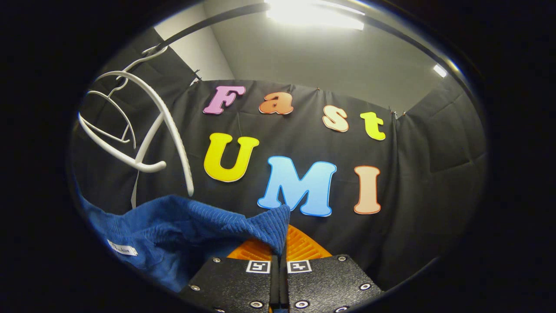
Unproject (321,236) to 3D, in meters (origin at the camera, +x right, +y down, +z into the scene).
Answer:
(0.210, 0.429, 0.574)

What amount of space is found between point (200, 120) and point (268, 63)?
5.906 ft

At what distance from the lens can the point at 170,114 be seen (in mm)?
819

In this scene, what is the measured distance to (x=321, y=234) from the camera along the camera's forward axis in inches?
22.79

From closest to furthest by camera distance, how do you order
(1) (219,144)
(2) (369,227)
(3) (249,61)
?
1. (2) (369,227)
2. (1) (219,144)
3. (3) (249,61)

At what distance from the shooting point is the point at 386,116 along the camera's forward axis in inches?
33.20

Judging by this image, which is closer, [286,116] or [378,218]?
[378,218]

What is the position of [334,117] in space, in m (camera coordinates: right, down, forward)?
(0.375, -0.323, 0.856)

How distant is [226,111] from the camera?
90.5 centimetres

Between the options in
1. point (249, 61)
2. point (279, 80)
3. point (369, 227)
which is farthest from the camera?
point (279, 80)

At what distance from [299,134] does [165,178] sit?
900mm

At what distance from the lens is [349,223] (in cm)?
58.4

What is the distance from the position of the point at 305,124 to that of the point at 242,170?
19.58 inches

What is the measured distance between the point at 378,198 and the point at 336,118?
631mm

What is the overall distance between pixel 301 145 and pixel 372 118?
640mm

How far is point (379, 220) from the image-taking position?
56.5cm

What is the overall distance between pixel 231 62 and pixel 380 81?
2581 mm

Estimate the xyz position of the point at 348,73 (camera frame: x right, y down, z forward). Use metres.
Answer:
(1.084, -1.527, 1.589)

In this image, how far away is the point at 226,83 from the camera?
0.991m

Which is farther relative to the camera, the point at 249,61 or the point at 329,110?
the point at 249,61

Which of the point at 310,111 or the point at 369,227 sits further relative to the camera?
the point at 310,111

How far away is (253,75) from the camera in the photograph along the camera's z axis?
2185 millimetres

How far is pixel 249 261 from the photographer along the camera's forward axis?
6.4 centimetres
